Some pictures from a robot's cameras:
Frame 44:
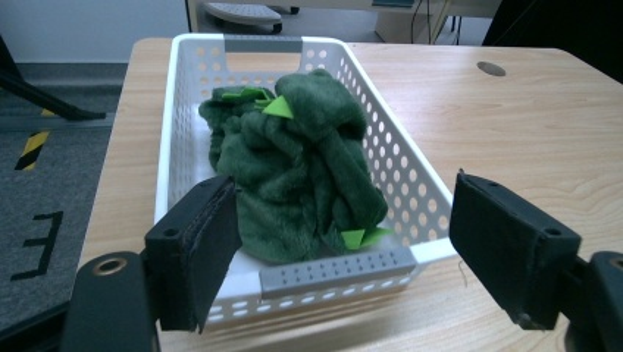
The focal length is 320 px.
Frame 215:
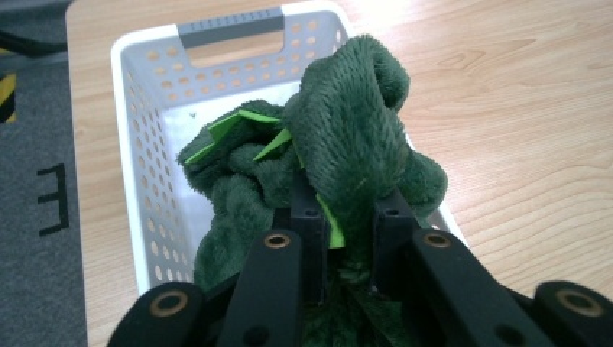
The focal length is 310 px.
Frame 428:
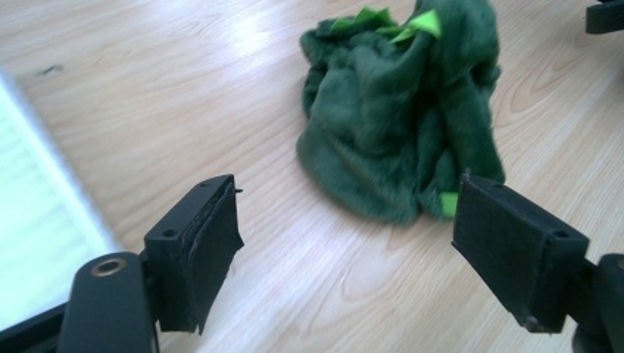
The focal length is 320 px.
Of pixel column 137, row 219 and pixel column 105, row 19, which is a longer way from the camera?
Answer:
pixel column 105, row 19
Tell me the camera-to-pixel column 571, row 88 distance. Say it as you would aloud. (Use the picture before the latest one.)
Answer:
thirty-three centimetres
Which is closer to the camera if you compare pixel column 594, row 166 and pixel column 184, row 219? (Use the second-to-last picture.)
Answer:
pixel column 184, row 219
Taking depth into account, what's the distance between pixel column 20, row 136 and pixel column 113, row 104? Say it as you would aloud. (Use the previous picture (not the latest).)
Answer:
ninety-one centimetres
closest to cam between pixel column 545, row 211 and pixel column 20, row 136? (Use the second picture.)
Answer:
pixel column 545, row 211
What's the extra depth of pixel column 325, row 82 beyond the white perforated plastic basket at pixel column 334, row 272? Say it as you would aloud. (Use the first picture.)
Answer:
six centimetres
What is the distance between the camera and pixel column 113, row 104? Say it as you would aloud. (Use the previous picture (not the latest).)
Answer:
twenty-eight centimetres
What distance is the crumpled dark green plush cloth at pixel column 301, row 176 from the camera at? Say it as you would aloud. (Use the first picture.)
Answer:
twenty-one centimetres
